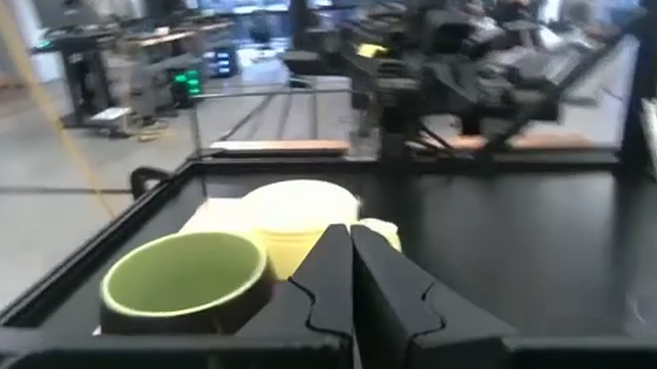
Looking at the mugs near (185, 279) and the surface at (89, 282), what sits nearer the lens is the mugs near (185, 279).
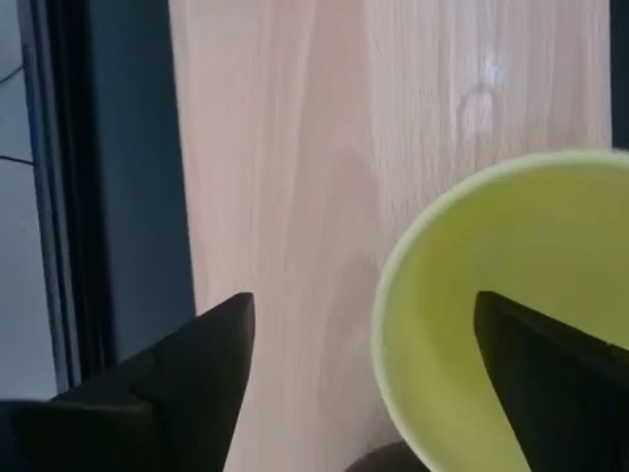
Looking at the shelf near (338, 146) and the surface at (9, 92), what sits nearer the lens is the shelf near (338, 146).
